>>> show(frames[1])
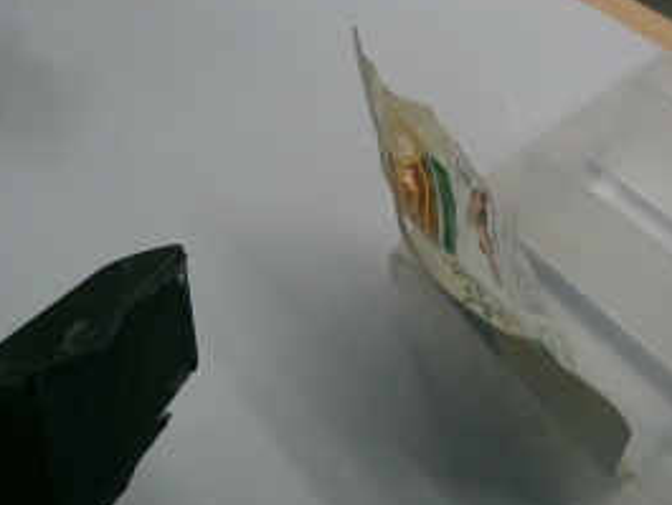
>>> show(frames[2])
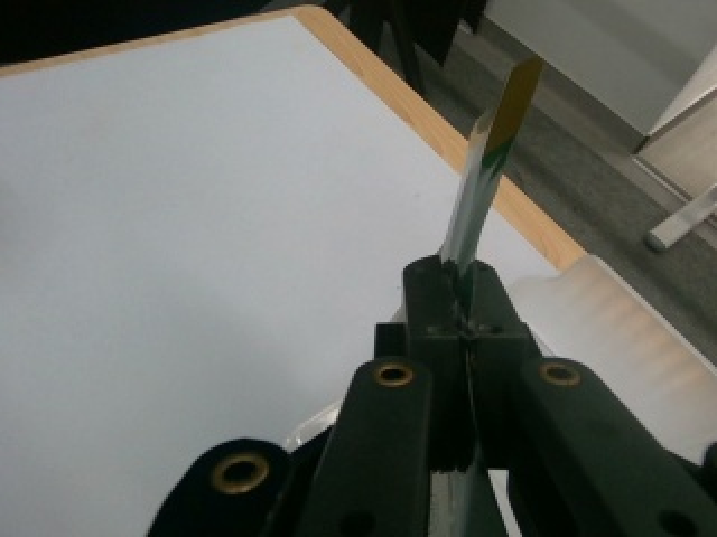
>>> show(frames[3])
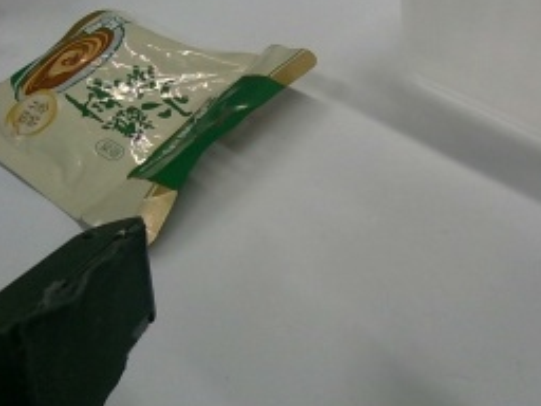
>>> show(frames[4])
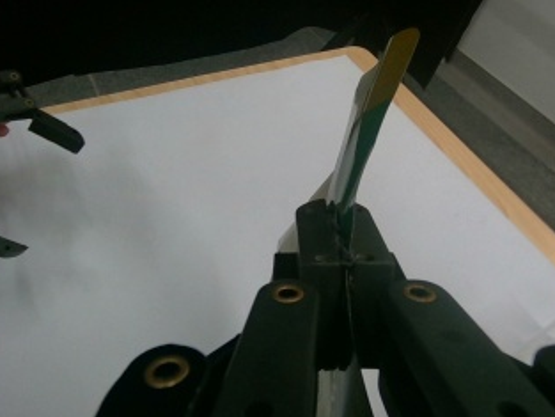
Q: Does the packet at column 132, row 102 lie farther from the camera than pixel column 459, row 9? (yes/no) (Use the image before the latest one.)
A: Yes.
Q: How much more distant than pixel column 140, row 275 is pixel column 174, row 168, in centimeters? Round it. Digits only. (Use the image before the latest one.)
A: 11
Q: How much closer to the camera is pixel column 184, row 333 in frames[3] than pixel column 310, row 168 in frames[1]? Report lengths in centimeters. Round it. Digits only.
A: 16
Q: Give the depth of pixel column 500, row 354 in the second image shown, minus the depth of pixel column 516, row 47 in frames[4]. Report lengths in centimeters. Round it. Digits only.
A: -147
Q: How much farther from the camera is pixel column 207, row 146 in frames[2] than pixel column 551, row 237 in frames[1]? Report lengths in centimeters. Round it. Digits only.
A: 16
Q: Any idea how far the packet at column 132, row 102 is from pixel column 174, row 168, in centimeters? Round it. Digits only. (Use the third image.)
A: 7
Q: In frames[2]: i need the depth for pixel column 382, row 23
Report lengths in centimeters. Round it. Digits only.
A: 157
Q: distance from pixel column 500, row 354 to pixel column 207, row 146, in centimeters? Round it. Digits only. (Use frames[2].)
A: 41
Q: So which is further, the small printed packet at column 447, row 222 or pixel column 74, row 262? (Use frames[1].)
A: pixel column 74, row 262
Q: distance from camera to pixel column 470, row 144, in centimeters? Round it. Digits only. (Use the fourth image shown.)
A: 151
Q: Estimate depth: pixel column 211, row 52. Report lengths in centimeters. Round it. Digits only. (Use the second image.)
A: 50
